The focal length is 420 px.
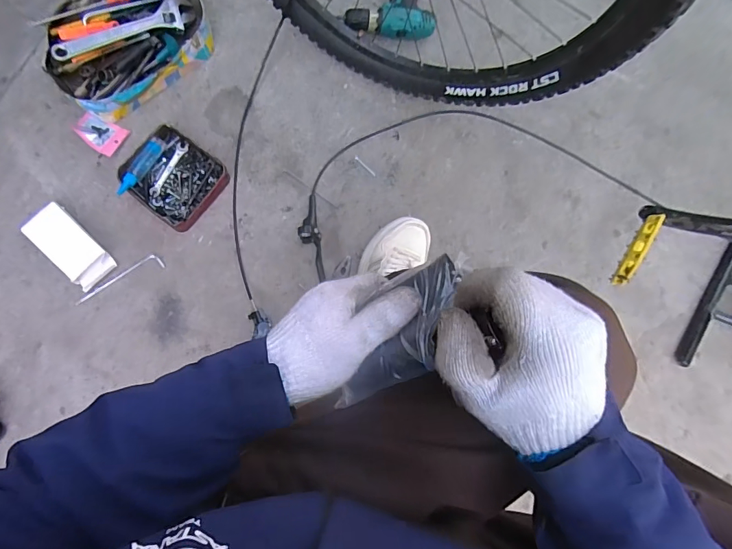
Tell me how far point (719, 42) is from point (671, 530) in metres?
1.220

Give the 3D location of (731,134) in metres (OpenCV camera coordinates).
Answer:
(0.805, -0.311, 1.026)

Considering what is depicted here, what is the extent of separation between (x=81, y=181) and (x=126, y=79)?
0.215 metres

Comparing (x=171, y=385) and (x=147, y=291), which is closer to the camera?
(x=171, y=385)

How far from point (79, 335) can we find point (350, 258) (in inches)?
20.86

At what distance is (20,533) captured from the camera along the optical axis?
0.236m

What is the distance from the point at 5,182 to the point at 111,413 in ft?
2.413

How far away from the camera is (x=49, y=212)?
707 mm

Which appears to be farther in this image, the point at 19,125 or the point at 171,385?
the point at 19,125

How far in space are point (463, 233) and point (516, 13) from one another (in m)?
0.384

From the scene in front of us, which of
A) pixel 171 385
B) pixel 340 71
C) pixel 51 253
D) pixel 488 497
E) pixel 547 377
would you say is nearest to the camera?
pixel 547 377

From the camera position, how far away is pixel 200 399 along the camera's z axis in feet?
0.960

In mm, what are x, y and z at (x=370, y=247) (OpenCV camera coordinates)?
(5, -54, 838)

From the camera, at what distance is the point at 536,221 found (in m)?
0.921

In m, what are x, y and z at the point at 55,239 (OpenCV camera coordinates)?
(-0.564, -0.063, 0.711)

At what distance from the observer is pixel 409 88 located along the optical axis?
86.9 centimetres

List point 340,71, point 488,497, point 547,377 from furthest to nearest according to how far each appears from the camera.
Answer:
point 340,71, point 488,497, point 547,377

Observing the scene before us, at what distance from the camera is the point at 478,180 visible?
912mm

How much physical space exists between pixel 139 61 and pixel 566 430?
905 millimetres

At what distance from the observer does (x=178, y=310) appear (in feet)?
2.558

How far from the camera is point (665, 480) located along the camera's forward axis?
29.9 cm

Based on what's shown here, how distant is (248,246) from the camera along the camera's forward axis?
81.2 centimetres
